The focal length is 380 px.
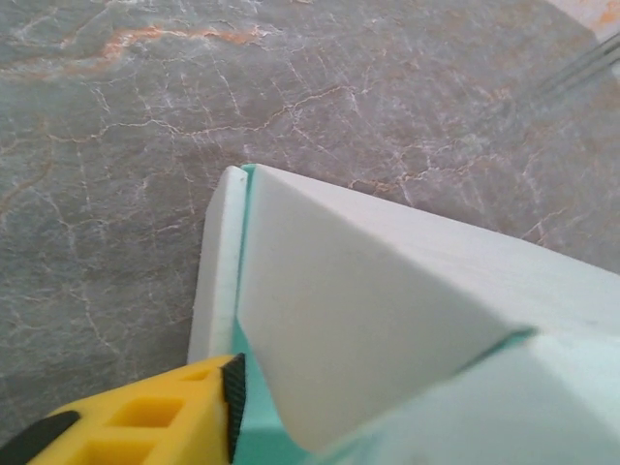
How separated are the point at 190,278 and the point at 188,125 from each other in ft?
0.22

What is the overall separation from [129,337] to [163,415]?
2.41 inches

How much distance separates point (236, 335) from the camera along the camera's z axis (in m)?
0.12

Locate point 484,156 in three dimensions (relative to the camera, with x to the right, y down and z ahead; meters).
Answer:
(0.133, -0.057, 0.281)

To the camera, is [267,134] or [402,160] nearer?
[267,134]

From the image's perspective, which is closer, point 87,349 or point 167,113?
point 87,349

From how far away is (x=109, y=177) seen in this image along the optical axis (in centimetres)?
13.9

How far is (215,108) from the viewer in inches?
6.82

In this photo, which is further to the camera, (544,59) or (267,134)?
(544,59)

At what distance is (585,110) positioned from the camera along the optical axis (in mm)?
433

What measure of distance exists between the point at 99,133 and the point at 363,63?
6.66 inches

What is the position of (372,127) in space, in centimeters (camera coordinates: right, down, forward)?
(4.0, -6.3, 22.6)

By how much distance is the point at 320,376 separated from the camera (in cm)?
8.4

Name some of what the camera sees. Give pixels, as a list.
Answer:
- box [387,310]

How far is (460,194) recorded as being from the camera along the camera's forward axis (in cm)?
24.8

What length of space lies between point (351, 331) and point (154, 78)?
14.2 cm

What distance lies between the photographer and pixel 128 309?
127 millimetres

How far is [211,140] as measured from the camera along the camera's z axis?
0.17 meters
